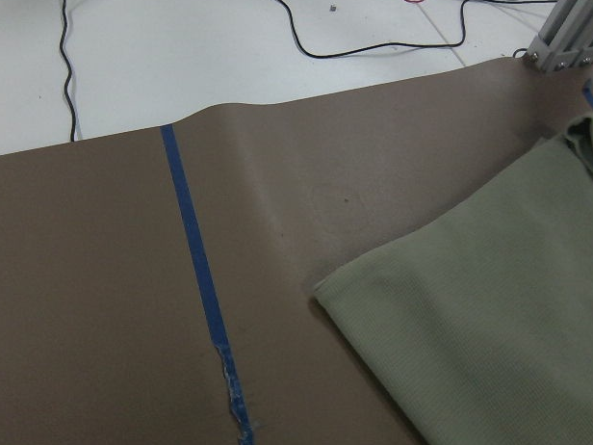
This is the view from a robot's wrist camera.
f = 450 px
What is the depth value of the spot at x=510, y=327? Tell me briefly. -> About 30.7 centimetres.
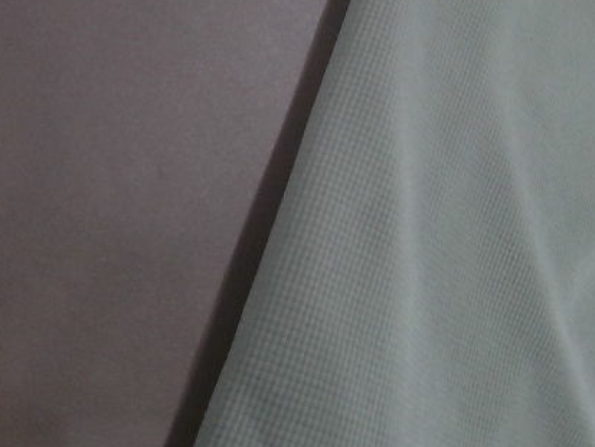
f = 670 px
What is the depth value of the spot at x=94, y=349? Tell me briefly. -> About 16.3 centimetres.
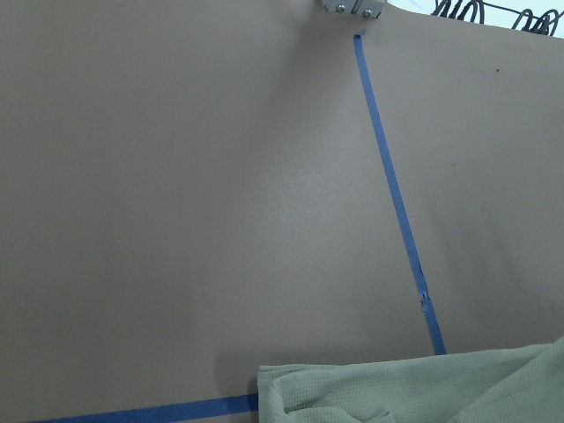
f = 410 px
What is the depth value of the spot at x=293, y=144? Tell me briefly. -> About 35.9 centimetres.
